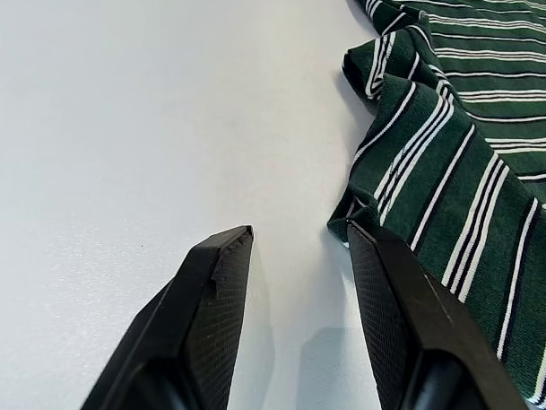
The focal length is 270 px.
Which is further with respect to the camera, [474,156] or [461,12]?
[461,12]

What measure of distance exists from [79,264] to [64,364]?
35 mm

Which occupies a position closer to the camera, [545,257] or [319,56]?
[545,257]

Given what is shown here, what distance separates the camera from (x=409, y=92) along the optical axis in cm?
13.6

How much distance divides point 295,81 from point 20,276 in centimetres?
15.5

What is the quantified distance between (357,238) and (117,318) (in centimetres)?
9.0

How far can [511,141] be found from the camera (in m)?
0.163

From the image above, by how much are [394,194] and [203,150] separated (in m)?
0.091

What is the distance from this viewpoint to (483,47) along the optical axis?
205 mm

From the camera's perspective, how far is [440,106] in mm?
136

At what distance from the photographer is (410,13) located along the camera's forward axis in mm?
182

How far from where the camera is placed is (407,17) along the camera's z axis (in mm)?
182

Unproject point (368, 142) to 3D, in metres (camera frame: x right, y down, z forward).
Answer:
(0.046, -0.030, 0.132)

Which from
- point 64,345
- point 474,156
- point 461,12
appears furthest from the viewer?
point 461,12

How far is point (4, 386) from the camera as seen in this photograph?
86 millimetres

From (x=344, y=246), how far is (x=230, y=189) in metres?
0.058

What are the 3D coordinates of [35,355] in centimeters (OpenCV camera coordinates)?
(-8.1, 5.1, 9.1)

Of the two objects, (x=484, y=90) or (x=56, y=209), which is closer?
(x=56, y=209)

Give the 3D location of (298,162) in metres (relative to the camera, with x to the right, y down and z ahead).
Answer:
(0.013, -0.021, 0.138)

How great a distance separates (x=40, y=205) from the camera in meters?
0.112

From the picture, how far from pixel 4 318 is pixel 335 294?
0.398 ft

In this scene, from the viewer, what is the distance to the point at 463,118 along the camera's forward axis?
5.46 inches

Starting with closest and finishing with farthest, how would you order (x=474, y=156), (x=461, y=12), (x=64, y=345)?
(x=64, y=345), (x=474, y=156), (x=461, y=12)
